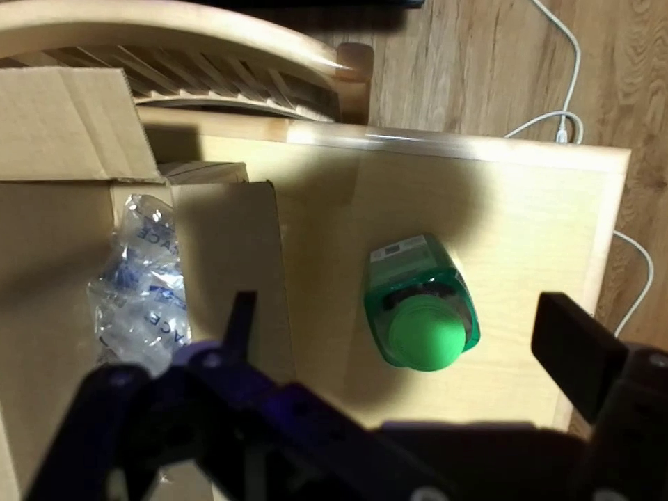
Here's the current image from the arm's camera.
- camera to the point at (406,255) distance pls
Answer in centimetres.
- 50 centimetres
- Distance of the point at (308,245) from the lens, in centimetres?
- 59 centimetres
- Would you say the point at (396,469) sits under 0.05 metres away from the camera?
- no
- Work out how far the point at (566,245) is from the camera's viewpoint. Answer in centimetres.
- 58 centimetres
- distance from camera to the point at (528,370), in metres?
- 0.62 metres
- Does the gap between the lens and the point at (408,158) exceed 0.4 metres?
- yes
